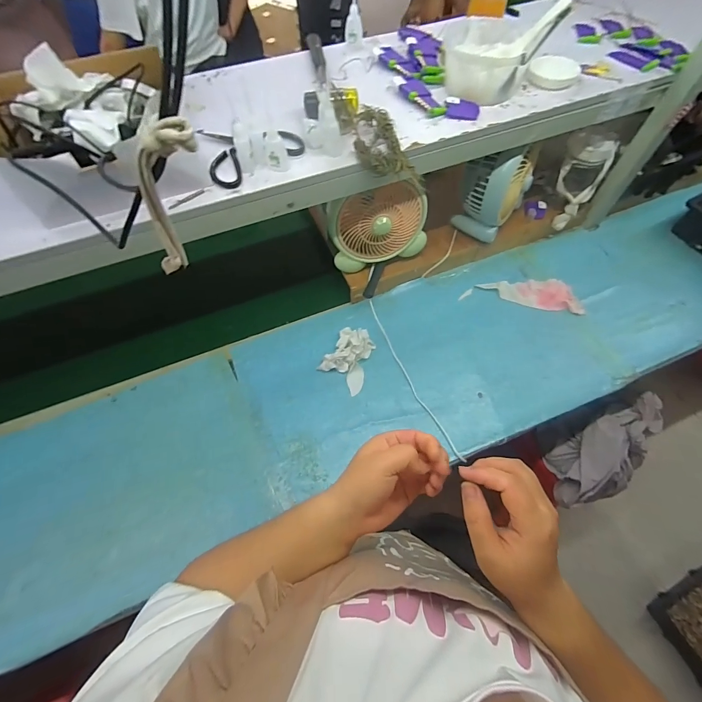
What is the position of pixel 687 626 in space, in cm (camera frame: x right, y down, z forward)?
(105.8, 86.8, 110.7)

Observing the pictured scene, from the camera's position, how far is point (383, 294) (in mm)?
894

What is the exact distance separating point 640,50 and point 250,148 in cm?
84.5

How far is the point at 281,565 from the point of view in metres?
0.31

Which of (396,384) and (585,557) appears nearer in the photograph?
(396,384)

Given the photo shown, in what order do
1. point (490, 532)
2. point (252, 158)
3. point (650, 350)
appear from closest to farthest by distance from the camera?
point (490, 532), point (252, 158), point (650, 350)

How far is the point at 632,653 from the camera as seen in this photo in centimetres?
115.6

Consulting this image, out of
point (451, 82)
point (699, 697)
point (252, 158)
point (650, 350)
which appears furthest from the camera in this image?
point (699, 697)

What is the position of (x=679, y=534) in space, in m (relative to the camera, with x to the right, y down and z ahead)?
(1.206, 0.675, 1.293)

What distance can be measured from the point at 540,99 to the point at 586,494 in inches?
35.63

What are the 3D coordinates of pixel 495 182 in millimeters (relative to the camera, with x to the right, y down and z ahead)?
(311, -361, 756)

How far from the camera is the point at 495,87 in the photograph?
0.62 meters

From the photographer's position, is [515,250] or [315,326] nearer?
[315,326]

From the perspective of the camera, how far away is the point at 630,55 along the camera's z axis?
2.382ft

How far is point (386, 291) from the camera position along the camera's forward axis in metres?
0.90

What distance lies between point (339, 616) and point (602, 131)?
43.62 inches

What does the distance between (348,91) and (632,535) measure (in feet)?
5.55

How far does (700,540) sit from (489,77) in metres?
1.70

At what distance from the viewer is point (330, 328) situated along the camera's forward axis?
847 millimetres

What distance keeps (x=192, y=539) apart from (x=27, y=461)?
1.331ft

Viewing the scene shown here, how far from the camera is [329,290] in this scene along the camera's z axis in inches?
51.73

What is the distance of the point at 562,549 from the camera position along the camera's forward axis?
51.80 inches

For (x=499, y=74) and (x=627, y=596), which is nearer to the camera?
(x=499, y=74)
